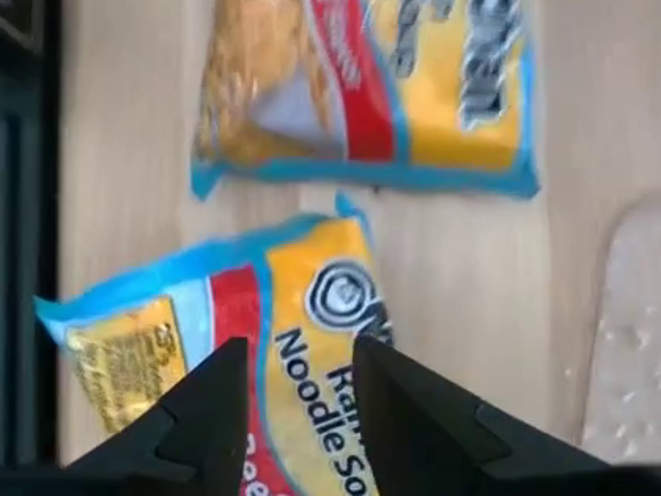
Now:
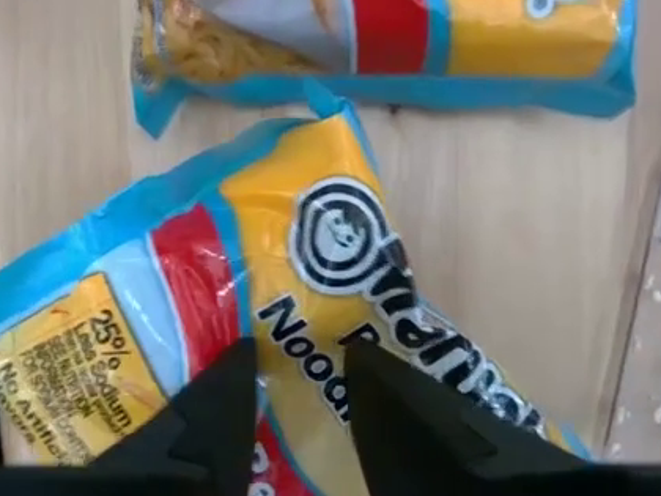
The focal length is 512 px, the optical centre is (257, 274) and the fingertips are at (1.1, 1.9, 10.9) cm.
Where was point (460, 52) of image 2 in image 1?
[416, 151]
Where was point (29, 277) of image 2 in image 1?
[119, 289]
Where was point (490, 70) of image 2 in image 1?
[437, 163]
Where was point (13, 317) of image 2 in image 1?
[102, 313]
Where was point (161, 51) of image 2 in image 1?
[214, 141]
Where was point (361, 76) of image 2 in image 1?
[351, 164]
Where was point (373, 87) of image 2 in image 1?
[360, 172]
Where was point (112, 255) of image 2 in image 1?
[179, 286]
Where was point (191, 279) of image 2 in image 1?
[231, 311]
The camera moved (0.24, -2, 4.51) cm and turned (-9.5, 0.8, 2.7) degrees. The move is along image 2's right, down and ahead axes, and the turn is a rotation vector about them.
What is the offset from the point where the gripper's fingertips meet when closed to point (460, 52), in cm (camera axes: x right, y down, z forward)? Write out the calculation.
In image 1: (416, 151)
Lens distortion: small
Without the rotation = (416, 151) rotated by (9.5, -0.8, -2.7) degrees = (409, 50)
Shift in x = 409 − 460 = -51 px
Pixels from centre = 409 − 257 = 152 px
Depth = (focal length × move right − pixels from centre × move ahead) / shift = (512 × 0.24 − 152 × 4.51) / (-51) = (122.88 − 685.52) / (-51) = -562.64 / (-51) = 11.0 cm
Right of the camera = (x − centre x) × depth / focal length = (460 − 257) × 11.0 / 512 = 4.4 cm
Down from the camera = (y − centre y) × depth / focal length = (52 − 274) × 11.0 / 512 = -4.8 cm
From the fingertips = (right, down, depth) − fingertips = (4.4, -4.8, 11.0) − (1.1, 1.9, 10.9) = (3.3, -6.7, 0.1) cm
Would the fingertips close on that exact spot? no
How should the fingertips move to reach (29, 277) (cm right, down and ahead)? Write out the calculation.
In image 1: (119, 289)
Lens distortion: small
Without the rotation = (119, 289) rotated by (9.5, -0.8, -2.7) degrees = (109, 210)
Shift in x = 109 − 29 = 80 px
Pixels from centre = 109 − 257 = -148 px
Depth = (focal length × move right − pixels from centre × move ahead) / shift = (512 × 0.24 − (-148) × 4.51) / 80 = (122.88 − (-667.48)) / 80 = 790.36 / 80 = 9.9 cm
Right of the camera = (x − centre x) × depth / focal length = (29 − 257) × 9.9 / 512 = -4.4 cm
Down from the camera = (y − centre y) × depth / focal length = (277 − 274) × 9.9 / 512 = 0.1 cm
From the fingertips = (right, down, depth) − fingertips = (-4.4, 0.1, 9.9) − (1.1, 1.9, 10.9) = (-5.5, -1.8, -1.0) cm
Would the fingertips close on that exact spot? no
